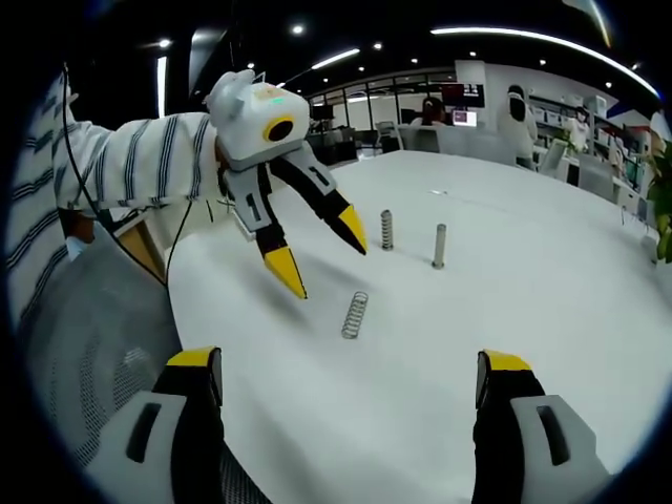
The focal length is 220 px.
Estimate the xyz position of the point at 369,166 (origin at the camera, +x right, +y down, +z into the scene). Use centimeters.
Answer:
(9.4, -35.5, 82.1)

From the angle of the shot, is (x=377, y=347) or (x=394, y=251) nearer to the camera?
(x=377, y=347)

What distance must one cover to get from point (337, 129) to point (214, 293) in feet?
17.76

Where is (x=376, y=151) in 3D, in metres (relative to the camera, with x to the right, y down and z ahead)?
(0.731, -2.447, 4.748)

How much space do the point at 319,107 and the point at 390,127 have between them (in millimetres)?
1737

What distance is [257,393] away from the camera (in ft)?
0.53

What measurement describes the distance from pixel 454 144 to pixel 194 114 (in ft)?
4.12

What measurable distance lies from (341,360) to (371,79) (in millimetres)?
5868

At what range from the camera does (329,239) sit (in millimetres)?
367

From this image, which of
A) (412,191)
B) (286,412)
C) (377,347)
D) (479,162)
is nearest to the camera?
(286,412)

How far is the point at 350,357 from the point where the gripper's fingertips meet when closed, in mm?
67

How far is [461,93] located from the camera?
7.544ft

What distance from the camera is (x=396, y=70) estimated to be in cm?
372.1

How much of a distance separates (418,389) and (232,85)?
0.912 ft

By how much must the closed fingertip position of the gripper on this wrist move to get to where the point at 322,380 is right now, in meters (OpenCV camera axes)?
(-0.023, 0.044, 0.043)

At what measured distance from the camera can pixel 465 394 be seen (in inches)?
5.28

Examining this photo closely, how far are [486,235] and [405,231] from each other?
142mm

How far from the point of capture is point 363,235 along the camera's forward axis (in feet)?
0.73

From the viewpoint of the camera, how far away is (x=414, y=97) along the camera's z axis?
419.0 centimetres

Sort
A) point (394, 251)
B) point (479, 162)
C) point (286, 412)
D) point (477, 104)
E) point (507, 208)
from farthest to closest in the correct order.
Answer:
point (477, 104), point (479, 162), point (507, 208), point (394, 251), point (286, 412)

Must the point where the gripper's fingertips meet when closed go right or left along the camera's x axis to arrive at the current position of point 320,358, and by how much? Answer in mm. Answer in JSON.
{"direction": "left", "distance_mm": 26}

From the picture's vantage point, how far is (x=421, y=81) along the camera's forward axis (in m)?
3.84

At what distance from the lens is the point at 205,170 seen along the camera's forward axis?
197 mm

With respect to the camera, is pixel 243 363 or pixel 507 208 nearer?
pixel 243 363

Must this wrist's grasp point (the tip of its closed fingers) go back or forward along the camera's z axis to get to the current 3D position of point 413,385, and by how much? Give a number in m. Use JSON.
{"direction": "forward", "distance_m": 0.027}

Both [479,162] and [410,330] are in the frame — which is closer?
[410,330]

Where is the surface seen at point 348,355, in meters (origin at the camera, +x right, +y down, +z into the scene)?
(0.003, 0.090, 0.188)
